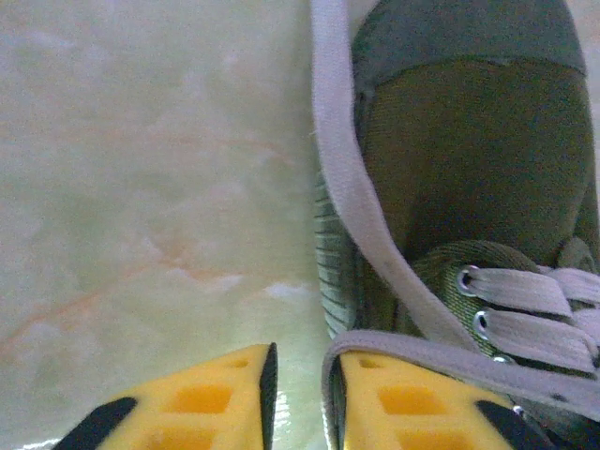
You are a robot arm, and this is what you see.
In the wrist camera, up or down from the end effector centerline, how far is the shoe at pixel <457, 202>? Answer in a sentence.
The up/down move of the end effector in its own frame that lines it up with the shoe at pixel <457, 202> is 2.8 centimeters up.
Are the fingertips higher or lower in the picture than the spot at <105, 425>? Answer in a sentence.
The fingertips are higher in the picture.
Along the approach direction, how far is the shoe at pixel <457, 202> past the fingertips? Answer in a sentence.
Along the gripper's pointing direction, the shoe at pixel <457, 202> lies ahead of the fingertips by 2.5 centimeters.
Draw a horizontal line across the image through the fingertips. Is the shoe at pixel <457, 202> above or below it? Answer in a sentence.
The shoe at pixel <457, 202> appears above the fingertips in the image.
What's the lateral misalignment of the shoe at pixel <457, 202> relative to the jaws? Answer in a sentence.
To be in line with the shoe at pixel <457, 202>, the fingertips should slide 4.2 centimeters to the right.
